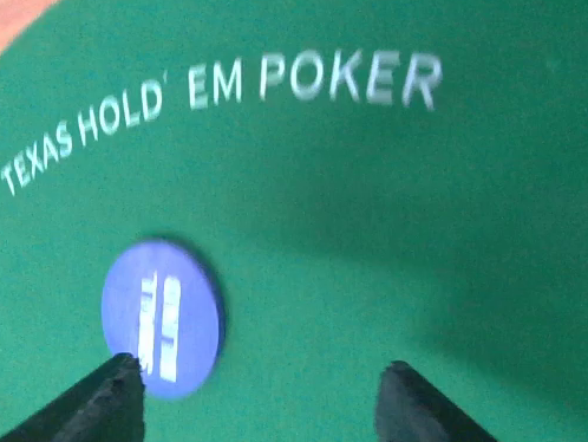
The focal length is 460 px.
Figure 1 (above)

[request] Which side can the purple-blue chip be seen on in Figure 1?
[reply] left
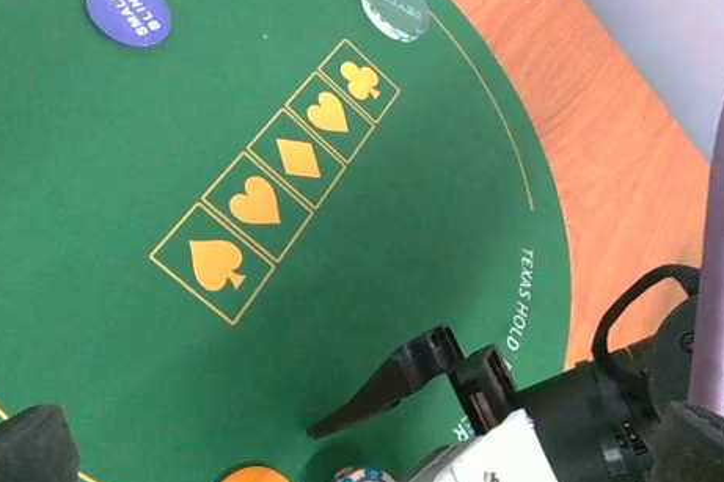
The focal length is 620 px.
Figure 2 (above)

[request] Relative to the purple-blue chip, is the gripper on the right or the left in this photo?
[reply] right
